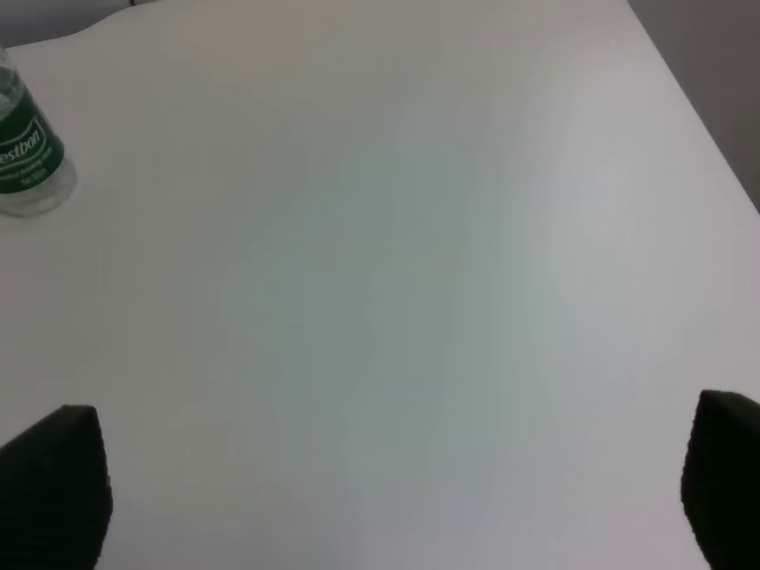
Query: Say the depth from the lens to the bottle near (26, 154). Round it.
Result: Roughly 38 centimetres
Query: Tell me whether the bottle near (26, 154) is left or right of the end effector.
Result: Left
